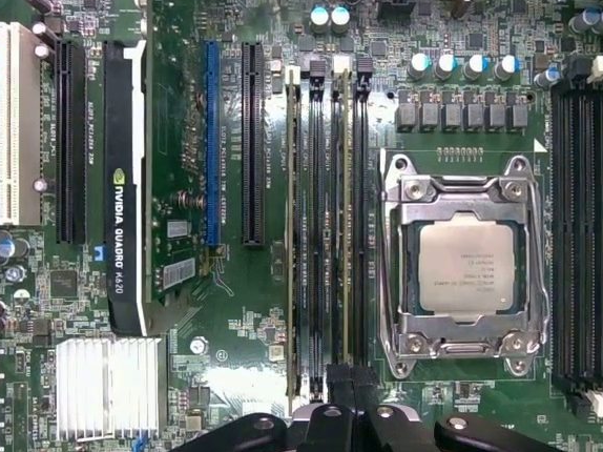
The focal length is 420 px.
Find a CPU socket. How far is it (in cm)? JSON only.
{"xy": [464, 265], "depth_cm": 18.6}
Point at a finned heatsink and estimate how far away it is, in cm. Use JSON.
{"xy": [108, 387], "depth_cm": 17.9}
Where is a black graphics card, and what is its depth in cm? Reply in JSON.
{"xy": [126, 177], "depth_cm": 12.1}
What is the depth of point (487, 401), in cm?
19.3
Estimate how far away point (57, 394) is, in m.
0.178
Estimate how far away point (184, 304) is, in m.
0.161
